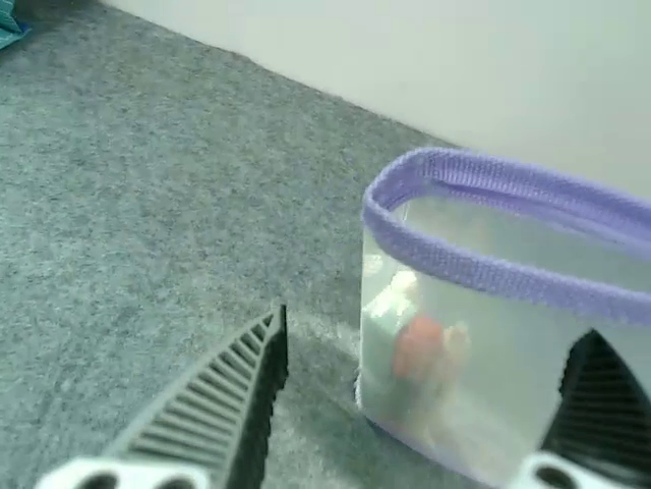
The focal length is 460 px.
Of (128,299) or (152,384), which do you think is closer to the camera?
(152,384)

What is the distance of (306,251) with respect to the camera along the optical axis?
35.0 cm

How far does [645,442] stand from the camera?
80mm

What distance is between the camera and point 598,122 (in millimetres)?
455

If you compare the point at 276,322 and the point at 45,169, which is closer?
the point at 276,322

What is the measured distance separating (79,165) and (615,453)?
1.135 feet

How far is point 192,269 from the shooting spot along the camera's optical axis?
310 millimetres

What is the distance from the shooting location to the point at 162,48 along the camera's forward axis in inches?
16.71

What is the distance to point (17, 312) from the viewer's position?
260 millimetres

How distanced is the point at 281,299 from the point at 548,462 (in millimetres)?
257

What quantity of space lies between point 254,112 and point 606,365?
0.369m

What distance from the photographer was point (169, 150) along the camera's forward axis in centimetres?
36.0

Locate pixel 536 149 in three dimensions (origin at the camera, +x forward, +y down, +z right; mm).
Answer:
(487, -101, 225)

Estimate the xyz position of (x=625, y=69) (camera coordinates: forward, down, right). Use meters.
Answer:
(0.414, -0.157, 0.271)

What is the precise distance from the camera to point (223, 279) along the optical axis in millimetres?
313

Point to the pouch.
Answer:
(458, 336)

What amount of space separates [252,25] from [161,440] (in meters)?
0.426

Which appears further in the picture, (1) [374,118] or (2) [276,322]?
(1) [374,118]
